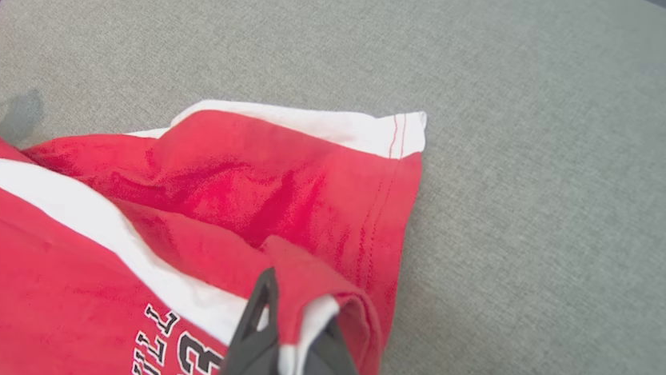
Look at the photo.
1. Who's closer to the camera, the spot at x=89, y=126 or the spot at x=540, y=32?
the spot at x=540, y=32
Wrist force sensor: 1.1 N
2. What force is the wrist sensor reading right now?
1.1 N
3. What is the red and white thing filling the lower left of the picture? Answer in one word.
Garment
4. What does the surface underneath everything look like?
A plain, finely textured grey surface
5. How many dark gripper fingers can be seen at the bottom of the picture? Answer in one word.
Two
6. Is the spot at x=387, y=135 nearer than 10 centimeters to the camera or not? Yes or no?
no
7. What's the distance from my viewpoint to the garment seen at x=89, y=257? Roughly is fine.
about 16 centimeters
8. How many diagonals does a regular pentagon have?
A regular pentagon has five diagonals.
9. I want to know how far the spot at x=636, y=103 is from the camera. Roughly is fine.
about 20 centimeters
